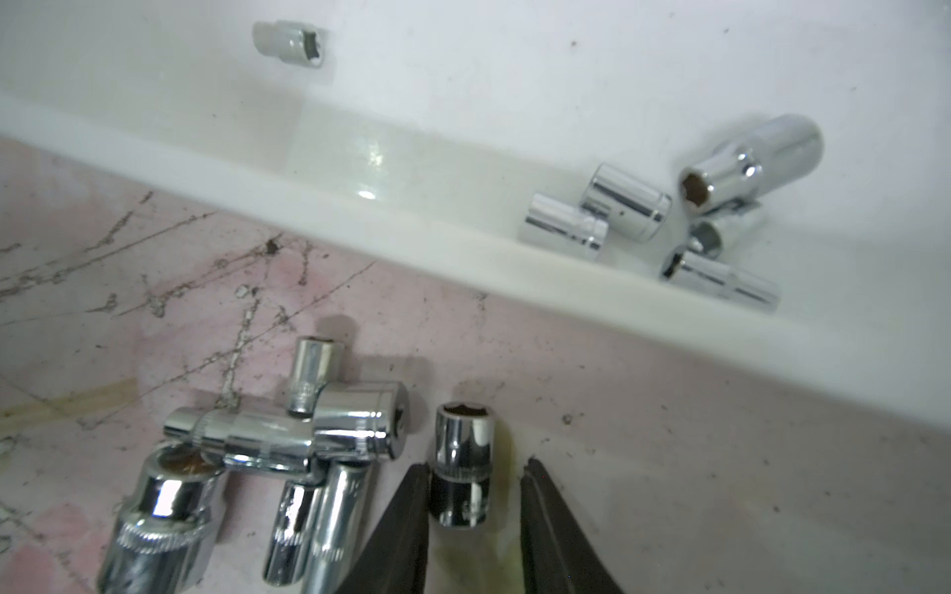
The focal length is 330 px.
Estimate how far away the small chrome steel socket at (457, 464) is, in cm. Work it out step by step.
Actual span ≈ 1.8 cm
Edges: (428, 462), (492, 468)
Span in the image = √((492 − 428)² + (468 − 462)²) = 64 px
Distance = focal length × actual span ÷ span in the image = 330 × 1.8 ÷ 64 = 9.3 cm
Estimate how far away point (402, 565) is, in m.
0.063
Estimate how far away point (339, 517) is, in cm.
9.4
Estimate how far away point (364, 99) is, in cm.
11.2
